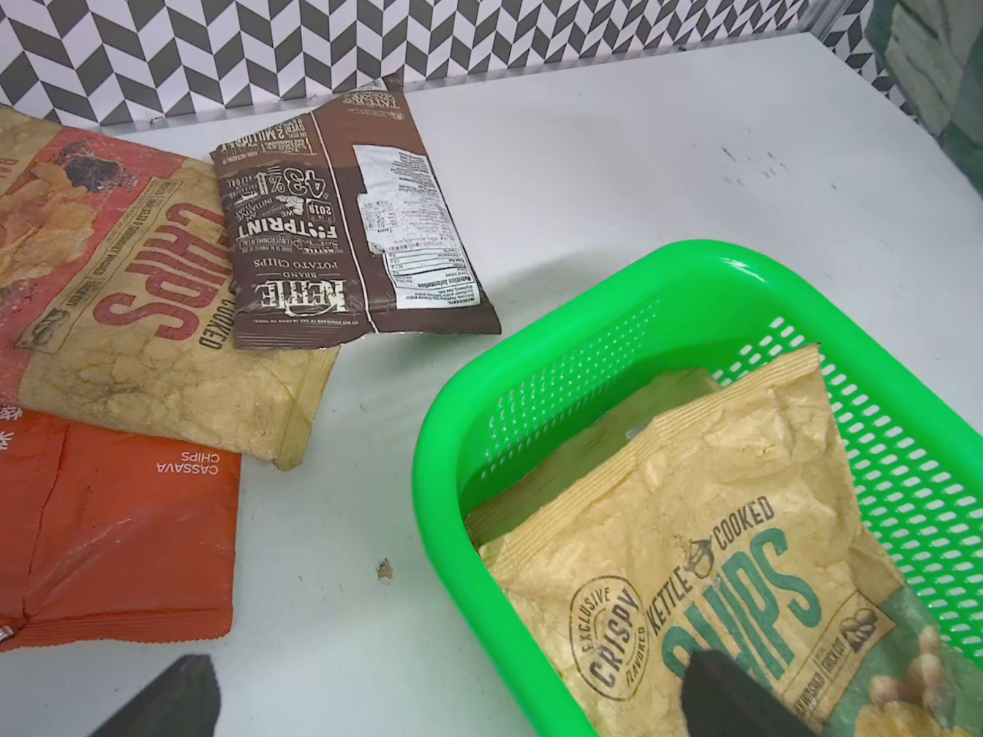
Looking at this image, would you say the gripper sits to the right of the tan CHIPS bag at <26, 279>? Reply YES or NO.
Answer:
YES
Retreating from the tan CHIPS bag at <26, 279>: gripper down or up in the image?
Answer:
down
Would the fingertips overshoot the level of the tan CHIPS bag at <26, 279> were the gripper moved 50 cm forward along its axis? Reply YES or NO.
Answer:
YES
